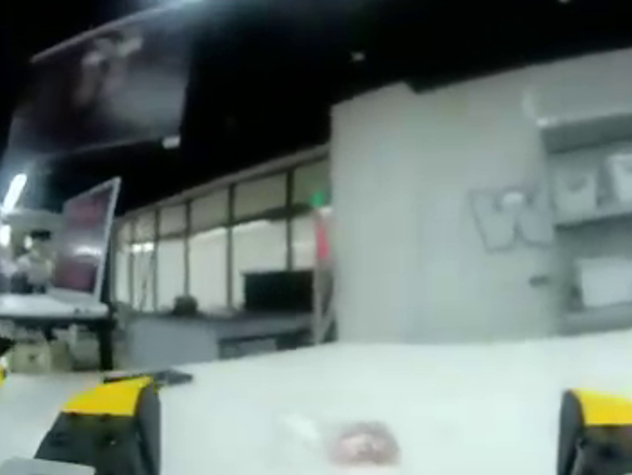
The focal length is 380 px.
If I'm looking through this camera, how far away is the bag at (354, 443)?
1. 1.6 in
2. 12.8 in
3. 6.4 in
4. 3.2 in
2. 12.8 in
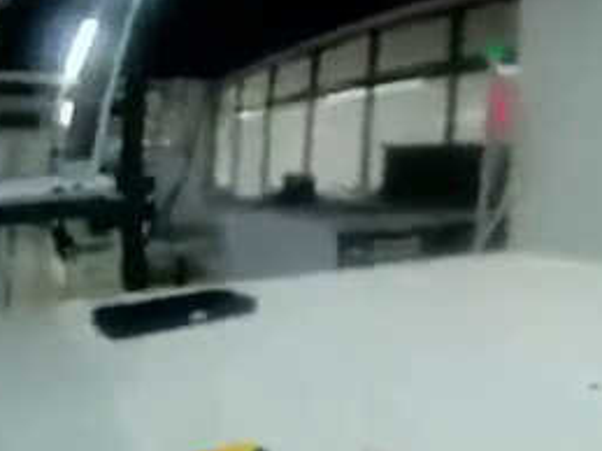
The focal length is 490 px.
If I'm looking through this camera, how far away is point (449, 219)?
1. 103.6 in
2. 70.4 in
1. 103.6 in
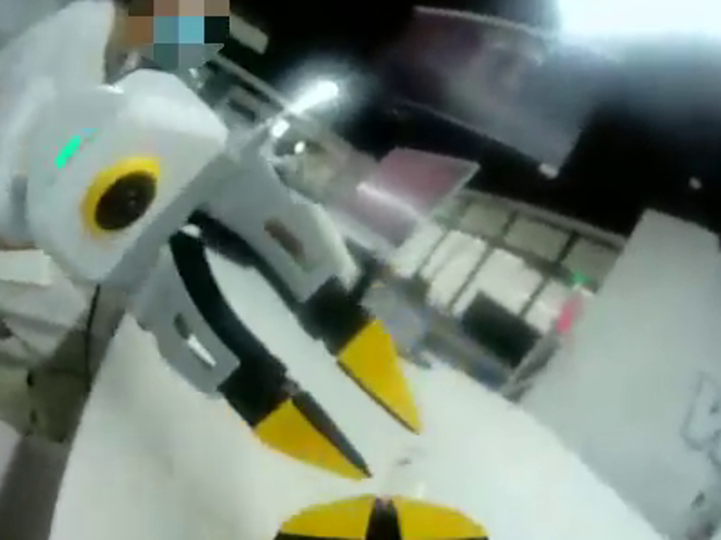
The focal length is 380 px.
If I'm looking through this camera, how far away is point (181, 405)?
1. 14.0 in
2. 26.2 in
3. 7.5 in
3. 7.5 in
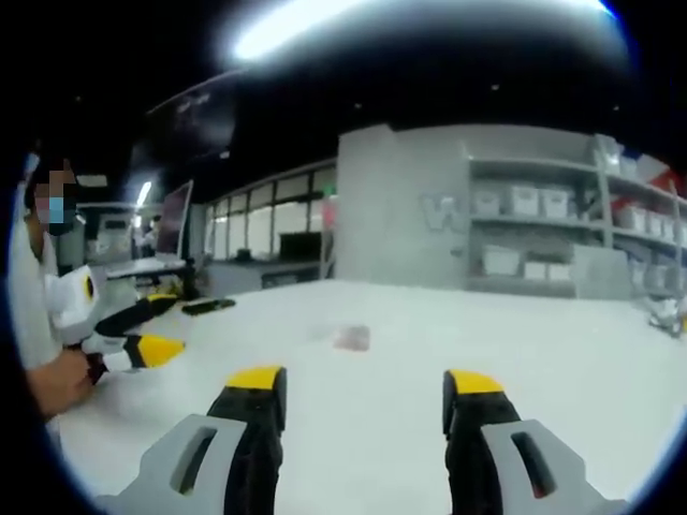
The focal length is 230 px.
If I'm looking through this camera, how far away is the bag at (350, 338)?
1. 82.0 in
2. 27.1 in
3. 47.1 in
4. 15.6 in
4. 15.6 in
